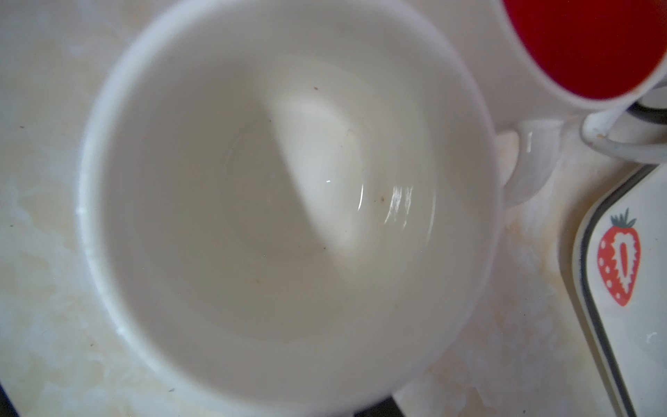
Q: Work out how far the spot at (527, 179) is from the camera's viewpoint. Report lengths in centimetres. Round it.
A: That's 9cm.
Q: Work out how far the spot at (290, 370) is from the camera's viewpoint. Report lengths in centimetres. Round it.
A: That's 7cm.
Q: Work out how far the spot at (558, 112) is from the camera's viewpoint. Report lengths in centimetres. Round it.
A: That's 7cm.
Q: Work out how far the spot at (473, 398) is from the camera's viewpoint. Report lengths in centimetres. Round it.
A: That's 16cm.
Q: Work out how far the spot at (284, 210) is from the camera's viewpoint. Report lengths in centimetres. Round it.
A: That's 12cm.
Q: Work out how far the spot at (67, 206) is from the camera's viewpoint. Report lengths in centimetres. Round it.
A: That's 11cm.
